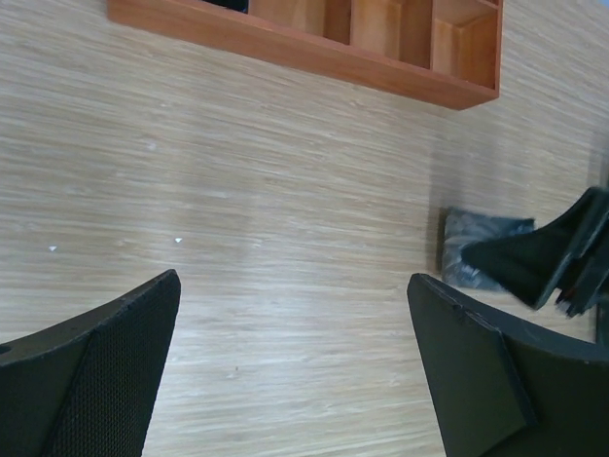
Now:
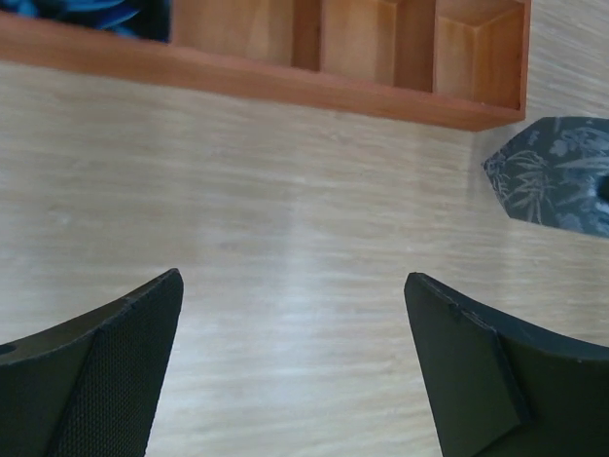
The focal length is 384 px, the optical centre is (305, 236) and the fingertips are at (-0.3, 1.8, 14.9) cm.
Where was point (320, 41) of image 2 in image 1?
[350, 22]
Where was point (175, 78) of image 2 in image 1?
[238, 43]
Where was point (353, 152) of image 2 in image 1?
[366, 117]
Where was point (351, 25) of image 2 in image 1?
[367, 18]
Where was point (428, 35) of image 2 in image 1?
[426, 26]
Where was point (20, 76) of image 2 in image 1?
[125, 34]
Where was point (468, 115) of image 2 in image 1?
[455, 90]
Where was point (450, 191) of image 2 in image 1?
[440, 156]
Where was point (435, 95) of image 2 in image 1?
[431, 71]
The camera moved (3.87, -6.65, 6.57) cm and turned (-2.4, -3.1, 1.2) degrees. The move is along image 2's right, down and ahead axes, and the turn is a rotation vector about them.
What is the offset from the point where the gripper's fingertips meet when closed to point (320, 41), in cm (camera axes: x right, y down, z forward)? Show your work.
Match in image 1: (350, 22)
Lens distortion: small
Without the rotation = (350, 22) rotated by (2.4, 3.1, -1.2) degrees = (368, -3)
Disparity in x = 368 - 320 = 48 px
Pixels from centre = 368 - 305 = 63 px
Depth = (focal length * move right - pixels from centre * move ahead) / disparity = (384 * 3.87 - 63 * 6.57) / 48 = (1486.08 - 413.91) / 48 = 1072.17 / 48 = 22.3 cm
Right of the camera = (x - centre x) * depth / focal length = (320 - 305) * 22.3 / 384 = 0.9 cm
Down from the camera = (y - centre y) * depth / focal length = (41 - 236) * 22.3 / 384 = -11.3 cm
Offset = (right, down, depth) - fingertips = (0.9, -11.3, 22.3) - (-0.3, 1.8, 14.9) = (1.2, -13.1, 7.4) cm
Would closing now pinch that exact spot? no
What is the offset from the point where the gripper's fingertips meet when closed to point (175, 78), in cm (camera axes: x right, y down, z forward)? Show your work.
Match in image 1: (238, 43)
Lens distortion: small
Without the rotation = (238, 43) rotated by (2.4, 3.1, -1.2) degrees = (254, 25)
Disparity in x = 254 - 175 = 79 px
Pixels from centre = 254 - 305 = -51 px
Depth = (focal length * move right - pixels from centre * move ahead) / disparity = (384 * 3.87 - (-51) * 6.57) / 79 = (1486.08 - (-335.07)) / 79 = 1821.15 / 79 = 23.1 cm
Right of the camera = (x - centre x) * depth / focal length = (175 - 305) * 23.1 / 384 = -7.8 cm
Down from the camera = (y - centre y) * depth / focal length = (78 - 236) * 23.1 / 384 = -9.5 cm
Offset = (right, down, depth) - fingertips = (-7.8, -9.5, 23.1) - (-0.3, 1.8, 14.9) = (-7.5, -11.3, 8.2) cm
Would closing now pinch that exact spot? no
